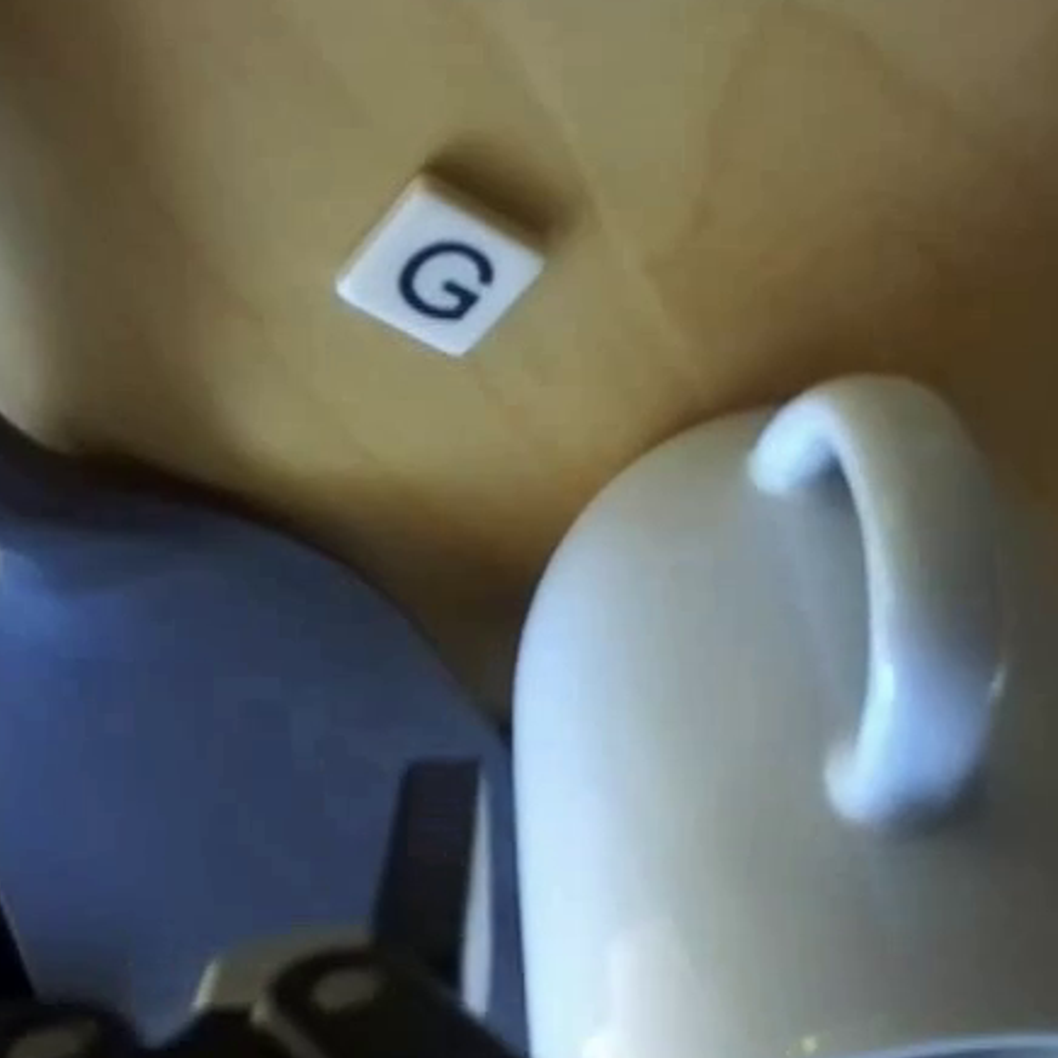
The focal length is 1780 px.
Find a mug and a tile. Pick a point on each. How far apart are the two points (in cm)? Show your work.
Mug: at (687, 799), depth ≈ 19.0 cm
Tile: at (442, 268), depth ≈ 20.4 cm
Offset across the image ≈ 6.6 cm
Depth offset = 20.4 − 19.0 = 1.4 cm
Distance = √(offset across the image² + depth offset²) = √(6.6² + 1.4²) = 6.7 cm
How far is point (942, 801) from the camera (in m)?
0.180
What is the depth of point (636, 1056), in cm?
18.0
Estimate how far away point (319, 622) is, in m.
0.246
